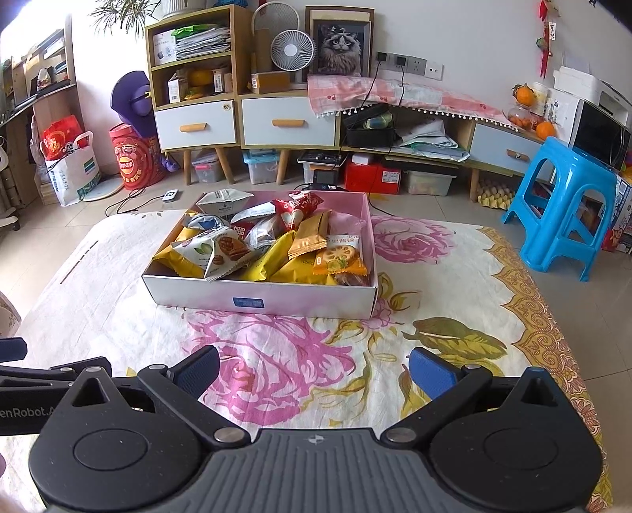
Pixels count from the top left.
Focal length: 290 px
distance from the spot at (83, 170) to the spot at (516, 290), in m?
1.879 m.
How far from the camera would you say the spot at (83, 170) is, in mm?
1154 mm.
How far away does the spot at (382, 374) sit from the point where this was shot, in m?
0.252 m.
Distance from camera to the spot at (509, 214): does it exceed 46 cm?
Yes.
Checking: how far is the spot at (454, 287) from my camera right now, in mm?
335 mm.
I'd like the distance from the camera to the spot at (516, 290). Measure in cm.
33.2 cm.
